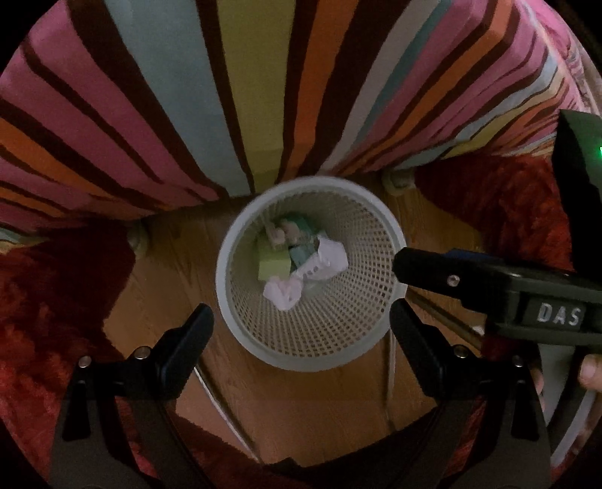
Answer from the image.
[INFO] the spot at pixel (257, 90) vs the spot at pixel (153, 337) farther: The spot at pixel (153, 337).
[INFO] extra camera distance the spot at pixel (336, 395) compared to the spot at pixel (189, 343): 18.2 inches.
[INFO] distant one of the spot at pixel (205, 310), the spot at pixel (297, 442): The spot at pixel (297, 442).
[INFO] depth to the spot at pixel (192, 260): 17.5 inches.
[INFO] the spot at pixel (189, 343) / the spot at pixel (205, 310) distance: 0.8 inches.
